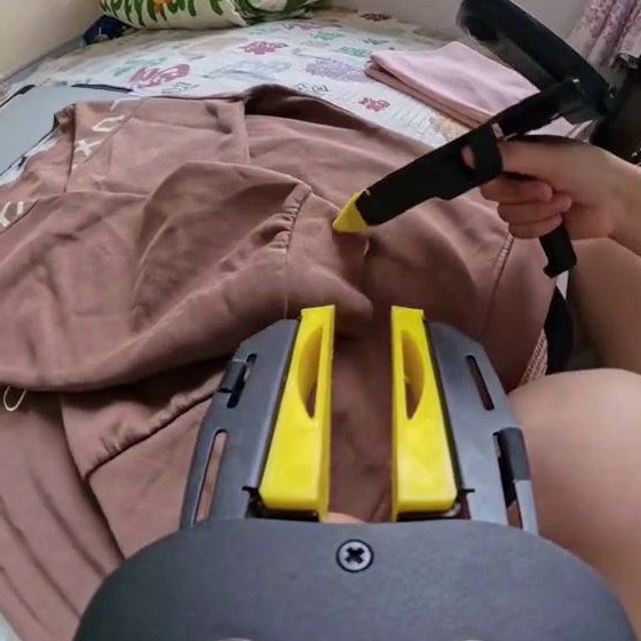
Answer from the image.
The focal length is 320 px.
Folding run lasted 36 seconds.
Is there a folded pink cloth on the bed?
Yes, near the back.

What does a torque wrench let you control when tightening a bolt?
It lets you control how much torque is applied to the bolt.

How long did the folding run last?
The folding run lasted 36 seconds.

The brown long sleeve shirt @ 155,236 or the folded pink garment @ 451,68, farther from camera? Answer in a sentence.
Comparing how far the brown long sleeve shirt @ 155,236 and the folded pink garment @ 451,68 are from the camera, the farther is the folded pink garment.

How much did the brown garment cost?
I can't tell its price from the photo.

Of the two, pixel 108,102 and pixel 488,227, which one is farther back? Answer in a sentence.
Ranking pixel 108,102 and pixel 488,227 by depth, the farther comes out as pixel 108,102.

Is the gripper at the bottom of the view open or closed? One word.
Open

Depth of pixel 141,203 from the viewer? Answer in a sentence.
From the lens, pixel 141,203 is about 379 mm away.

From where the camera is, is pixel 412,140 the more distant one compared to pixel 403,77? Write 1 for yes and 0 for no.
0

